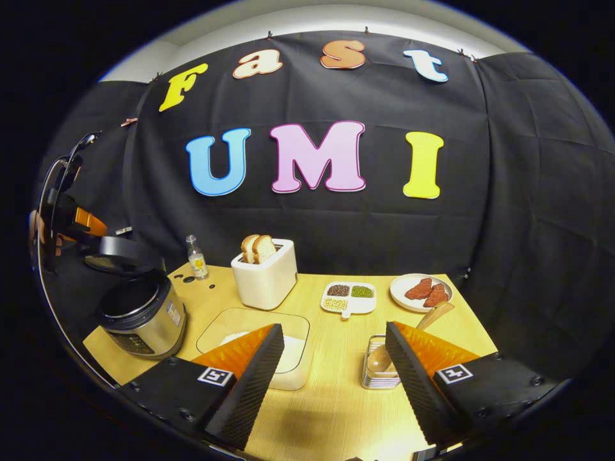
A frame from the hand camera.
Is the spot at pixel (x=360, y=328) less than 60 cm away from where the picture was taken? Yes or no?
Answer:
yes
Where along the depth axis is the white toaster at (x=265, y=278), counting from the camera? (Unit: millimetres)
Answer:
515 mm
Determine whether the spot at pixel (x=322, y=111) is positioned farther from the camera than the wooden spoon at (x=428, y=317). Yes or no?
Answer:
yes
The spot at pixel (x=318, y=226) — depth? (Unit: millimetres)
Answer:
775 mm
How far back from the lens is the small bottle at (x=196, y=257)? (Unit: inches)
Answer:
26.9 in
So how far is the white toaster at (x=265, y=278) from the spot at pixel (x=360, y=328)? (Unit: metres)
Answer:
0.281 m
